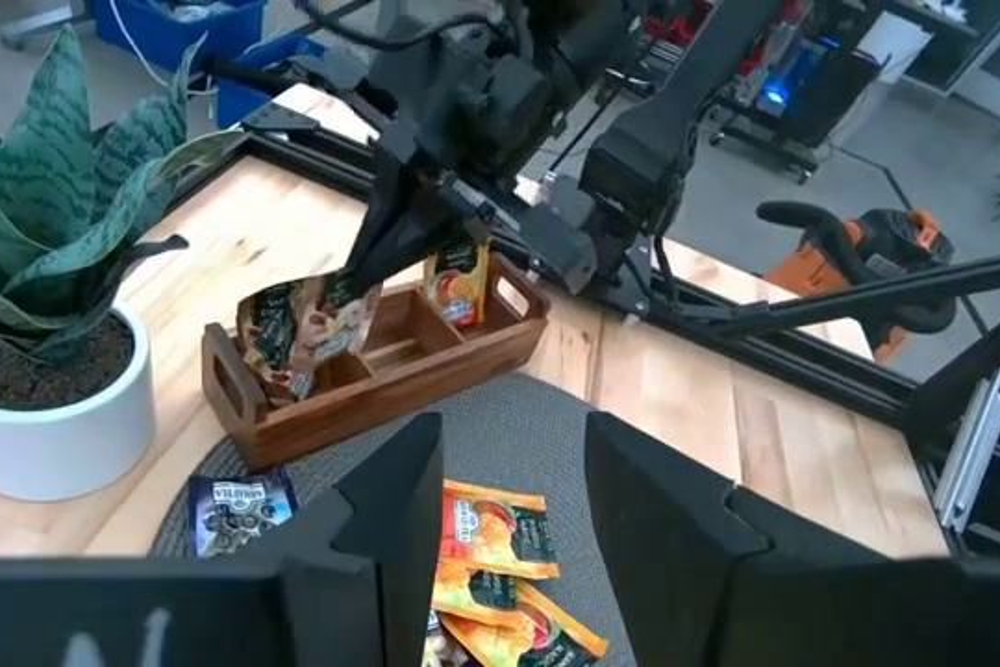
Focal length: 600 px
### What's the approach-axis offset to the wooden tray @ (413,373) from the fingertips? Measure in cm.
about 27.1 centimeters

### What left-right shift would put the TCP in line with the wooden tray? Measure in cm.
4.3 centimeters left

